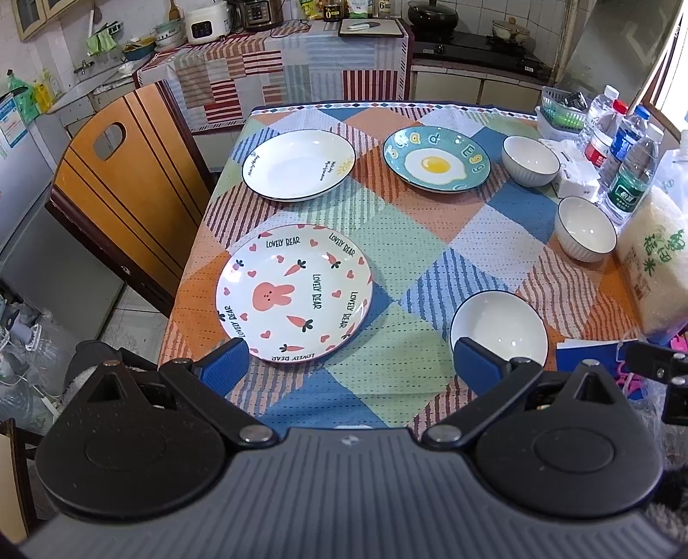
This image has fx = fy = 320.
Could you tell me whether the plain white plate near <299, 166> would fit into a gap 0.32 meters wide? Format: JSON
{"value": true}
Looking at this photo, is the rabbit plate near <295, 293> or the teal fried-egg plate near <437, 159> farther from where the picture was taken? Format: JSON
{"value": "teal fried-egg plate"}
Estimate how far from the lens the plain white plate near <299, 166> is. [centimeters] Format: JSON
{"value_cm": 56.2}
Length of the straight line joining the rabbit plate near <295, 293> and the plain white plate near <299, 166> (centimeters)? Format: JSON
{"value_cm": 26.5}
